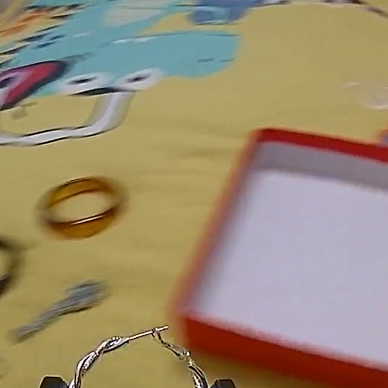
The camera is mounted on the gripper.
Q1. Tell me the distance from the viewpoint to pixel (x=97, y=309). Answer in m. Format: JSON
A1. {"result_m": 0.30}

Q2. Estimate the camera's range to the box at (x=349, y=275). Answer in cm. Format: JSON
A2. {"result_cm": 30}

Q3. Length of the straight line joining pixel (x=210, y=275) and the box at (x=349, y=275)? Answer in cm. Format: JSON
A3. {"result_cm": 10}

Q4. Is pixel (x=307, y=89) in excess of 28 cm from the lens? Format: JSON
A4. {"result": true}

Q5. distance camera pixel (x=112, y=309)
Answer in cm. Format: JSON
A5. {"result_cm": 30}

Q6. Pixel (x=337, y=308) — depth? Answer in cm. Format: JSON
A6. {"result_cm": 28}

